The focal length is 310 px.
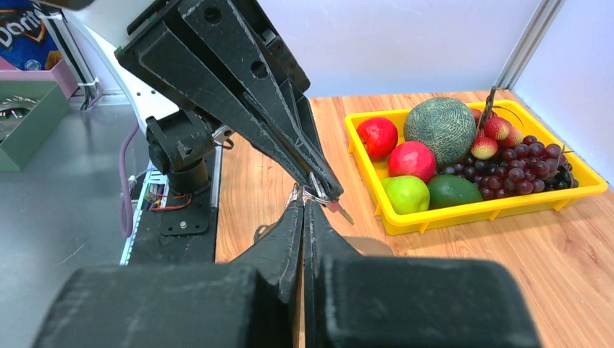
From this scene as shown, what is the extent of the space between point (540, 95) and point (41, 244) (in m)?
1.028

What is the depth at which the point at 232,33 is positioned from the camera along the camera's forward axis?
0.482 feet

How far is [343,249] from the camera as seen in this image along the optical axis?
88mm

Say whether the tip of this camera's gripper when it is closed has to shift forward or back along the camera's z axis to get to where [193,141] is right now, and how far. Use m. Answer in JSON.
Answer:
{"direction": "forward", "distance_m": 0.275}

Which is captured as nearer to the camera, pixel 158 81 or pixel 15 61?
pixel 158 81

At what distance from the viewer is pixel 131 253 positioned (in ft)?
1.450

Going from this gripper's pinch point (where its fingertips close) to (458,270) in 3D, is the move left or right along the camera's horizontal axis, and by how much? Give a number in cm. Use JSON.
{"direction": "right", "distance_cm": 2.3}

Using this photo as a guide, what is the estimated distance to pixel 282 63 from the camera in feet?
0.635

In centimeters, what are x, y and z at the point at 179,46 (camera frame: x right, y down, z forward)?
(-5.7, -5.8, 14.3)

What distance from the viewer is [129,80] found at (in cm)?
40.3

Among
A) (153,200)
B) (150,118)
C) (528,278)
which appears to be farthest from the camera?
(153,200)

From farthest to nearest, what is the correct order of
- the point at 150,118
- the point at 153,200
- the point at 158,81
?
the point at 153,200, the point at 150,118, the point at 158,81

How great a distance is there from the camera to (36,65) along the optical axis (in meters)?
0.658

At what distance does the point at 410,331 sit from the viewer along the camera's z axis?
30mm

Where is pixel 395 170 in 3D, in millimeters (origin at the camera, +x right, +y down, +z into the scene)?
(150, -3, 508)

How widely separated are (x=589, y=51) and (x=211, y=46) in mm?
796

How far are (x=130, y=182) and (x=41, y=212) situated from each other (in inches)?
5.26

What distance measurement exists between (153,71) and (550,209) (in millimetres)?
634

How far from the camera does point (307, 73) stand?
28.88 inches

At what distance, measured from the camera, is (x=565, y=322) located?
0.402 m

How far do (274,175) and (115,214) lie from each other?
10.36 inches

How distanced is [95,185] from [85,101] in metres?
0.265

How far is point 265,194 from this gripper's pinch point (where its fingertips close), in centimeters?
38.7

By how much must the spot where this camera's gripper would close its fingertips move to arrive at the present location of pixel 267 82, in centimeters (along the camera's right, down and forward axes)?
(-1.3, -6.4, 1.0)

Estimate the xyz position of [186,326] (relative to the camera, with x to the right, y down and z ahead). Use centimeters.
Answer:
(-1.2, 1.5, 3.0)

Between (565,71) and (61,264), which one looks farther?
(565,71)
